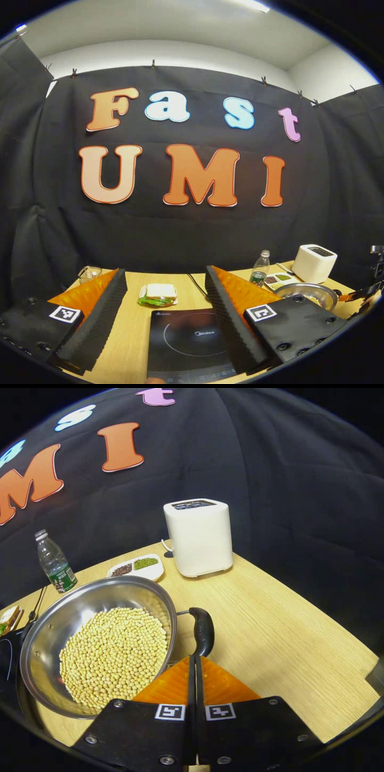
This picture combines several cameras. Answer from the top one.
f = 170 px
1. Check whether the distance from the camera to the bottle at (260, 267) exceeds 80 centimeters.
No
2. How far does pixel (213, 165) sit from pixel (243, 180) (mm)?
185
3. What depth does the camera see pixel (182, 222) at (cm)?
80.1
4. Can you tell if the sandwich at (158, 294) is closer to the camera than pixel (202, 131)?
Yes
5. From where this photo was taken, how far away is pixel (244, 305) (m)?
0.078
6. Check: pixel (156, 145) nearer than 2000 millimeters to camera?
Yes
